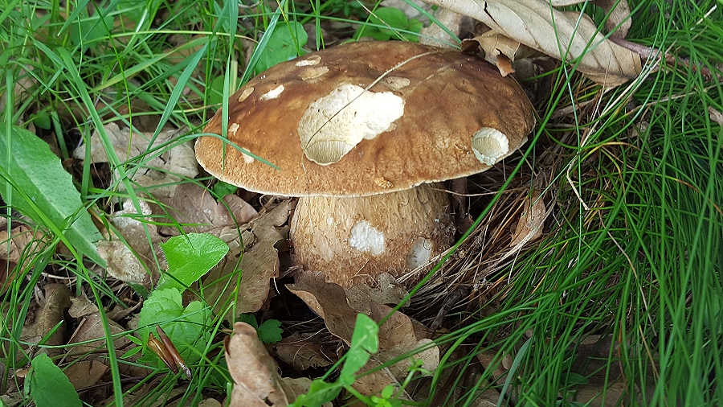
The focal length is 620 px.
(1) Estimate the real-world distance between the fallen leaf @ (388,331) and the white mushroom stem @ (370,232).
Solution: roughly 53 mm
(2) How far back from the lens is the mushroom @ (367,150)?
Solution: roughly 213 mm
(3) Find the real distance, not the image one, between the mushroom @ (367,150) and the green leaf @ (176,321).
Solution: roughly 90 mm
(4) Quick one: depth of the fallen leaf @ (388,331)?
Solution: roughly 224 mm
(5) please estimate depth for the green leaf @ (176,321)
Solution: roughly 216 mm
(6) depth of the white mushroom stem @ (370,232)
Solution: roughly 264 mm
(7) Could you check which is nearer to the camera, point (231,207) or point (625,177)?
Solution: point (625,177)
(8) Please tell me the depth of point (251,277) as seen from the camera.
Solution: roughly 255 mm
